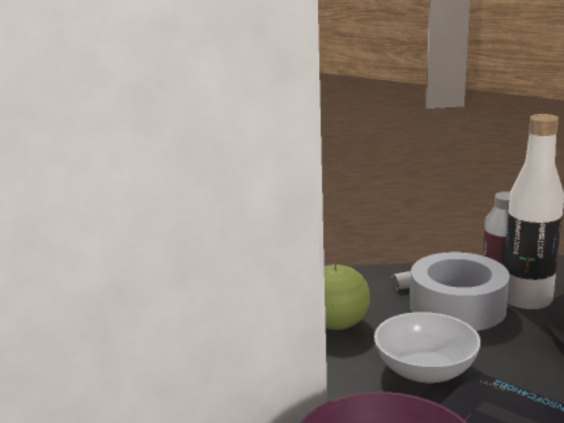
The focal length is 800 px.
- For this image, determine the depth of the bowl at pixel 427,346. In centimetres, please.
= 90.8
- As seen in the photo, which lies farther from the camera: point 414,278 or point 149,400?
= point 414,278
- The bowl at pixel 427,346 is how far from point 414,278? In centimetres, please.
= 9.8
